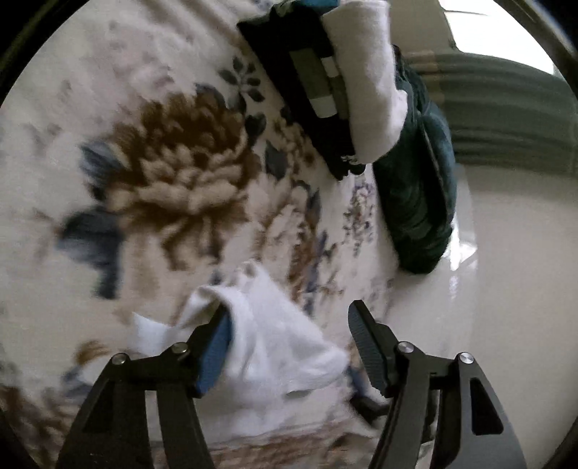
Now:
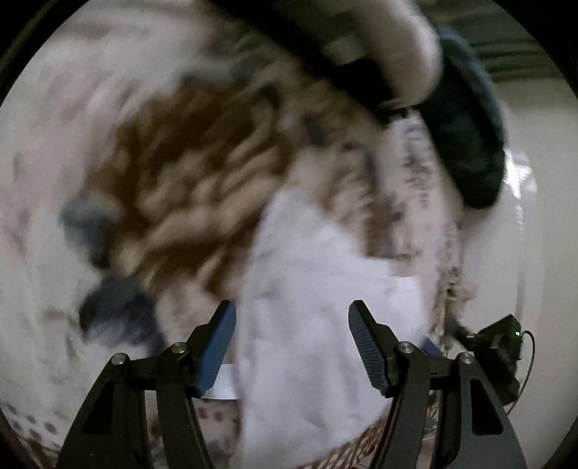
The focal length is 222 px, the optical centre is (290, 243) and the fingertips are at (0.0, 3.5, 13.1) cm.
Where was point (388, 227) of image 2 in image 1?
[318, 260]
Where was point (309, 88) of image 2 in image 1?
[283, 128]
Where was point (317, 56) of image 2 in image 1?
[302, 105]
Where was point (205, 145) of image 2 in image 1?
[196, 145]
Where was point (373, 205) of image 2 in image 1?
[303, 236]
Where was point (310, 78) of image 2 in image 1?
[286, 121]
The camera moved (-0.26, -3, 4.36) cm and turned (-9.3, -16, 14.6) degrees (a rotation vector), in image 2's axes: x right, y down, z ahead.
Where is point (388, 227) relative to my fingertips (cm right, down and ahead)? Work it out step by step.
Match in image 1: (318, 260)
Lens distortion: too large to triangulate
Estimated depth ≈ 27.8 cm
Right of the camera ≈ 13.2 cm
Down from the camera ≈ -2.2 cm
Offset = (right, down, depth) - fingertips = (13.2, -2.2, 27.8) - (0.0, 3.5, 13.1) = (13.2, -5.7, 14.7) cm
Would closing now pinch that exact spot? no
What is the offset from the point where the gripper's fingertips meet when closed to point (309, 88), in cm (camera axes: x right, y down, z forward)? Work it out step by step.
Match in image 1: (283, 128)
Lens distortion: too large to triangulate
Estimated depth ≈ 18.6 cm
Right of the camera ≈ 1.9 cm
Down from the camera ≈ -16.0 cm
Offset = (right, down, depth) - fingertips = (1.9, -16.0, 18.6) - (0.0, 3.5, 13.1) = (1.9, -19.5, 5.5) cm
Would closing now pinch that exact spot? no
